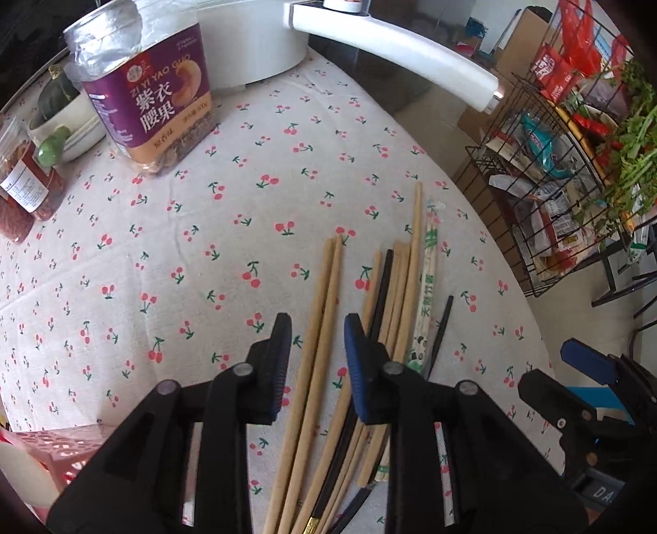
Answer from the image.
Operator: The surface at (324, 43) — depth?
Robot: 31.9 centimetres
Operator: From this vantage point, how far off is the surface at (259, 334)?
Robot: 14.8 centimetres
Operator: Which one is less deep in the scene, the surface at (275, 45) or the cherry-print worktop at (184, 255)?
Robot: The cherry-print worktop at (184, 255)
Operator: The surface at (310, 127): more than 10 centimetres from the lens or not? Write 1 for yes and 0 for no.
Robot: 1
Operator: What's the z-distance of the surface at (122, 231) from the camera?
Robot: 16.1 centimetres
Operator: Is the surface at (131, 204) out past 40 centimetres from the camera? Write 1 for yes and 0 for no.
Robot: 0
Operator: How far is the surface at (280, 311) from where the picture was taken?
Robot: 15.4 centimetres
